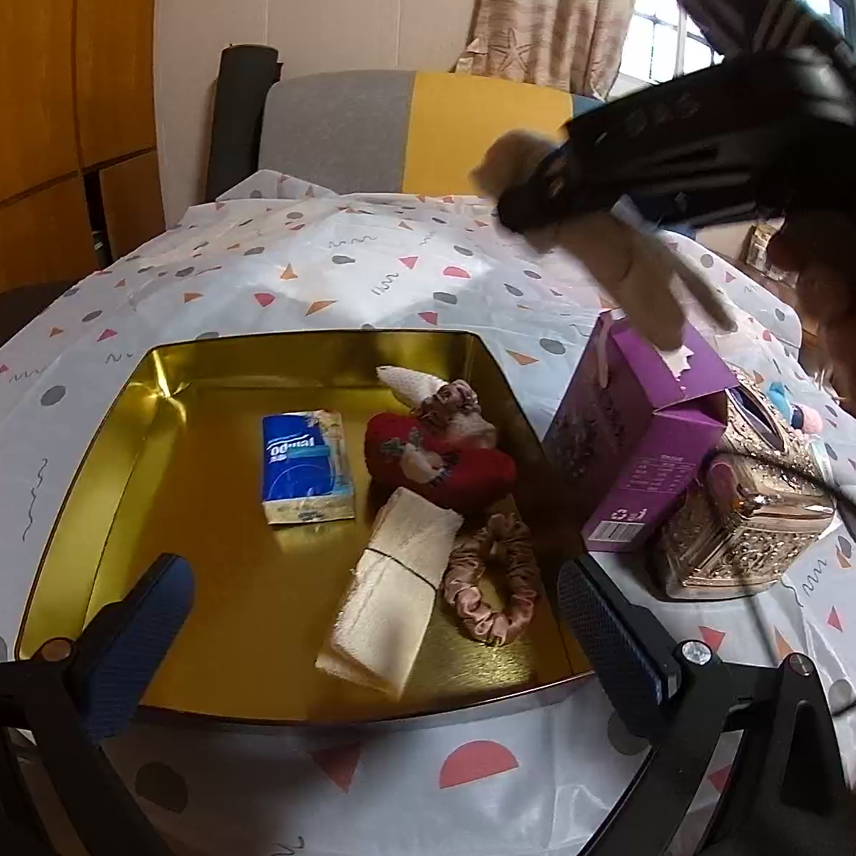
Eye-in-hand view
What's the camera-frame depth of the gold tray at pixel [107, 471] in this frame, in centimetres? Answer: 25.7
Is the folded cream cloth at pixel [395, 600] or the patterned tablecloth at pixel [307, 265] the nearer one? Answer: folded cream cloth
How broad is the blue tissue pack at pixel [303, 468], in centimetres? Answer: 5.2
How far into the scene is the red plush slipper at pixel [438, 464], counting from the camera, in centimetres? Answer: 25.5
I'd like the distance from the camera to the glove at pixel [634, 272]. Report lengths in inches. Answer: 5.1
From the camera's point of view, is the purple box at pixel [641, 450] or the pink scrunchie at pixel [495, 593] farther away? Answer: pink scrunchie
